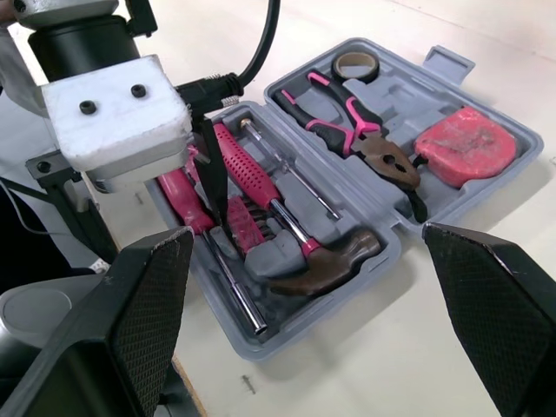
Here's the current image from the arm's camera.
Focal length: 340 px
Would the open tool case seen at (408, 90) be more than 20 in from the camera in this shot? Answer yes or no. No
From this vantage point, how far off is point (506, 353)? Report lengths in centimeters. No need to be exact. Point (506, 353) sits about 7 cm away.
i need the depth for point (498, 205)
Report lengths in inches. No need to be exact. I'd estimate 9 in.
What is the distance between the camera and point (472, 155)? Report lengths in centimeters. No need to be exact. It's about 23 cm away.
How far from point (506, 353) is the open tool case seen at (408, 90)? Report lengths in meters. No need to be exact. Somewhere around 0.27 m.
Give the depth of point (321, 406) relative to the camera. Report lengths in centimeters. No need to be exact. Maybe 19 cm.
